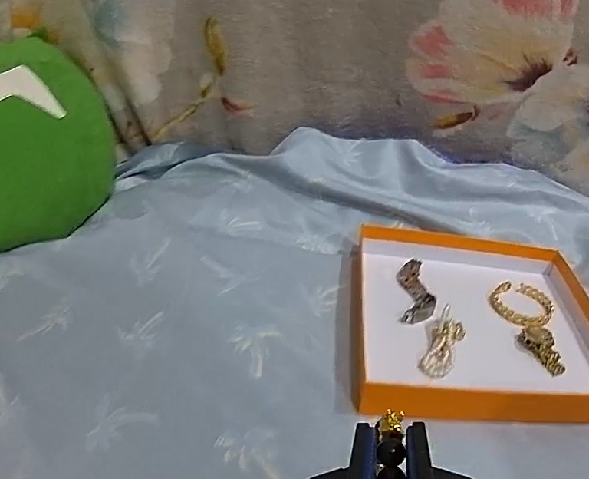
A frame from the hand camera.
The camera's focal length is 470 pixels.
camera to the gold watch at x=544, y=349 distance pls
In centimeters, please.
The camera is 32.6cm from the gold watch at x=544, y=349.
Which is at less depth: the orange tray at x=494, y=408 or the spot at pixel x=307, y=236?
The orange tray at x=494, y=408 is in front.
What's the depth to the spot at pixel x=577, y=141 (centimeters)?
It's roughly 49.7cm from the lens.
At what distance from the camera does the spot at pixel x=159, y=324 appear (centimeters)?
Its depth is about 34.5cm.
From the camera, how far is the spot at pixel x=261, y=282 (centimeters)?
The depth is 39.6cm.
